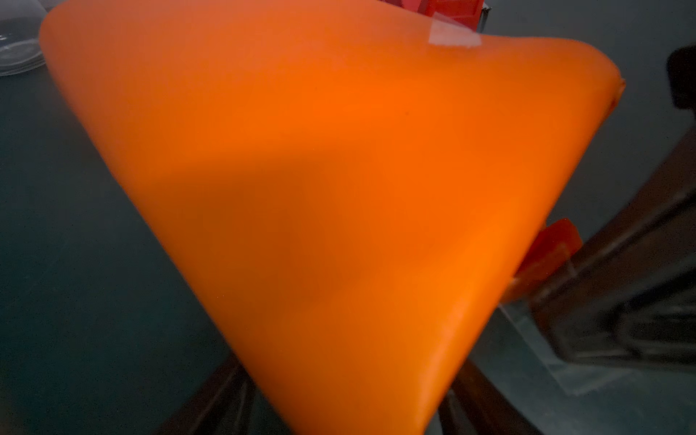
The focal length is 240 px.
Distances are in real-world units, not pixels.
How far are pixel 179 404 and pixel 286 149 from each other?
0.377 ft

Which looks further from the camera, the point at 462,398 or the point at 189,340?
the point at 189,340

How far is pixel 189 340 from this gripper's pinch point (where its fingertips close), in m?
0.076

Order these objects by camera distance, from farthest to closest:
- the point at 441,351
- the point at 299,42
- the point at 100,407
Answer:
1. the point at 100,407
2. the point at 299,42
3. the point at 441,351

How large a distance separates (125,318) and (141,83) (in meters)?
0.109

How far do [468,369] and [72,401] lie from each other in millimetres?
158

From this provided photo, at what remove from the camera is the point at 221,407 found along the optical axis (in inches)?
2.59

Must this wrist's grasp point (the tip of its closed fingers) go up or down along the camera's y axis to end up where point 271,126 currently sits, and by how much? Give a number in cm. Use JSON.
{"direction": "up", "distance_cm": 7.1}

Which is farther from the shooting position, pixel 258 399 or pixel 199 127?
pixel 258 399

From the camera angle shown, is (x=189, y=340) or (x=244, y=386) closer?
(x=244, y=386)

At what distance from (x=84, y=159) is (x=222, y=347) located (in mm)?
169

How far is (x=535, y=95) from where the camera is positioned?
0.065 meters

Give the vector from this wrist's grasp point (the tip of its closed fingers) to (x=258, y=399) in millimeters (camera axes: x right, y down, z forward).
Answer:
(-36, 25, 10)

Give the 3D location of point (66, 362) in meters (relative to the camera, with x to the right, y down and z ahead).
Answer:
(-0.125, 0.065, 0.110)

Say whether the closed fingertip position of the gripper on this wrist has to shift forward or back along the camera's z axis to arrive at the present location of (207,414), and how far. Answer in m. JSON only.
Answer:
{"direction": "back", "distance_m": 0.034}

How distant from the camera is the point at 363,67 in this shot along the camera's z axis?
0.231 feet

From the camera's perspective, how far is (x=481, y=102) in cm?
6.3

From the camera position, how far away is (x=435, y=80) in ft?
0.221

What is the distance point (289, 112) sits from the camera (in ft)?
0.208

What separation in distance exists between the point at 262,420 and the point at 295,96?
11.7 centimetres

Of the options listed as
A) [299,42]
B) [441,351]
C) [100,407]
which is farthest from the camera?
[100,407]

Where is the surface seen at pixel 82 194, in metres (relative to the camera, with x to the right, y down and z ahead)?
(-0.170, -0.009, 0.157)

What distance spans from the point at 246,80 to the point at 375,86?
0.036 metres

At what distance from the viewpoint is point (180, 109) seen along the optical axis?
0.217 feet

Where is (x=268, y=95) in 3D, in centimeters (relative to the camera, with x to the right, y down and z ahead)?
(-2.1, -2.9, 6.6)

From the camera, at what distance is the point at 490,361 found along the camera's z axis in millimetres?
114

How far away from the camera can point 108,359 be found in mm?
111
